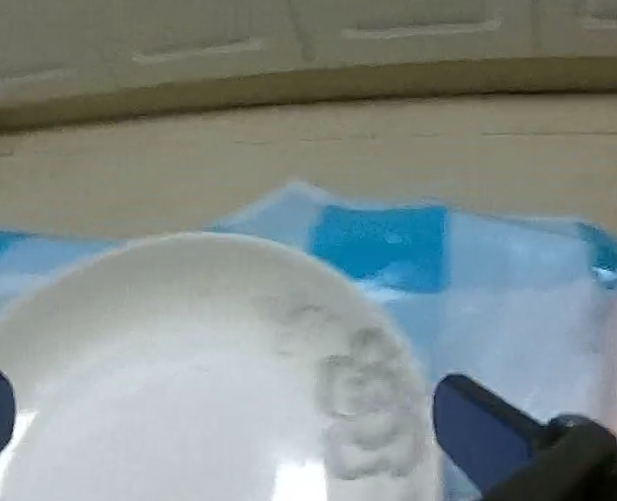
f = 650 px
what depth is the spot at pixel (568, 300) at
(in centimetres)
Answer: roughly 20.8 centimetres
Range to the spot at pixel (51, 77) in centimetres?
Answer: roughly 115.6 centimetres
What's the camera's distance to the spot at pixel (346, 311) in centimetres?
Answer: roughly 19.8 centimetres
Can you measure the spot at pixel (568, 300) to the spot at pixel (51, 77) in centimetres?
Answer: roughly 116.2 centimetres
